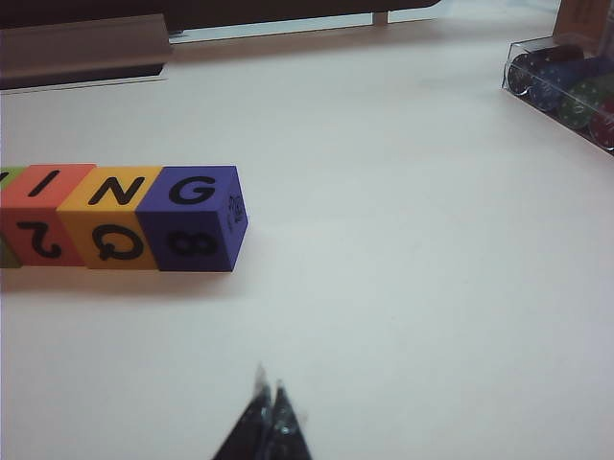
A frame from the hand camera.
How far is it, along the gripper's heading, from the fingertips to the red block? 7.5in
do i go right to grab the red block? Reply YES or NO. NO
